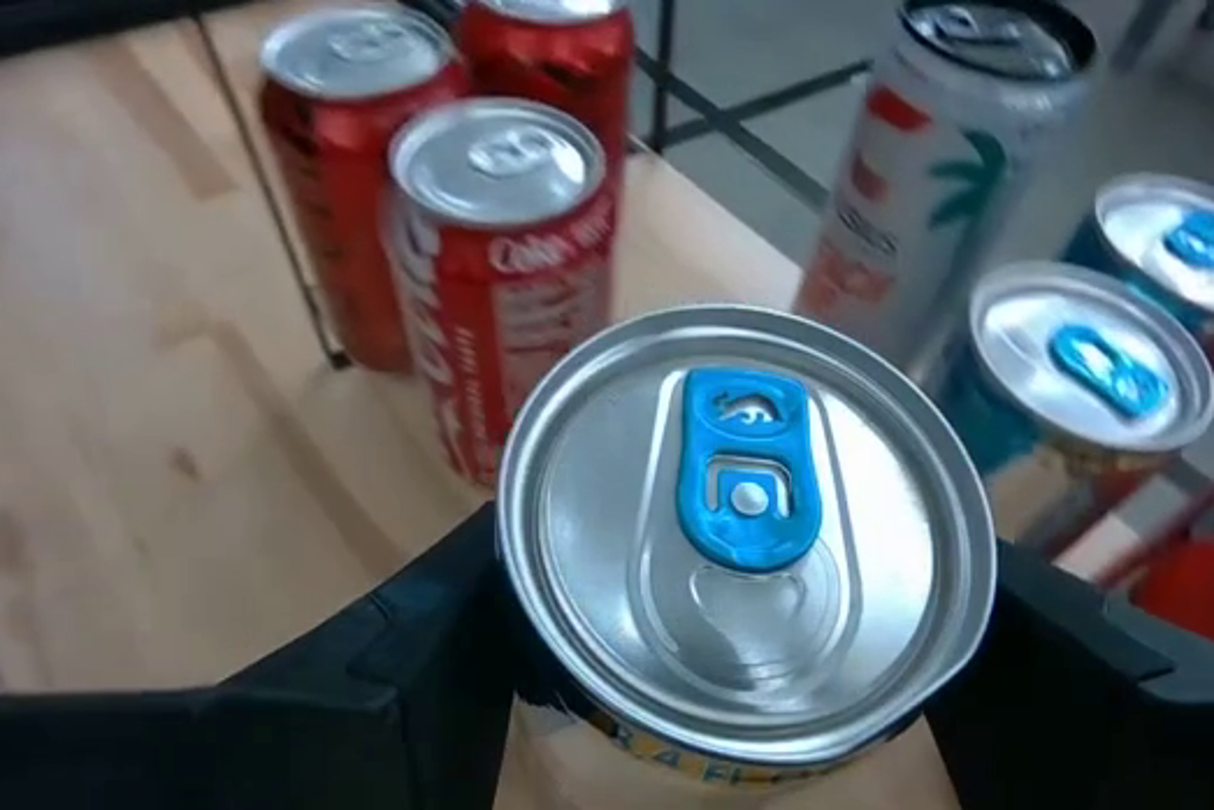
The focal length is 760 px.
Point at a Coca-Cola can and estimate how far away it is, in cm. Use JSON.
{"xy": [500, 235], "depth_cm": 18.4}
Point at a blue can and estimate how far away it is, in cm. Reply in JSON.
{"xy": [1168, 233], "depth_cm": 18.6}
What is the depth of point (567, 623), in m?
0.068
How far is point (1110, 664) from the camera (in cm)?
6.1
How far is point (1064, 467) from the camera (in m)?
0.151
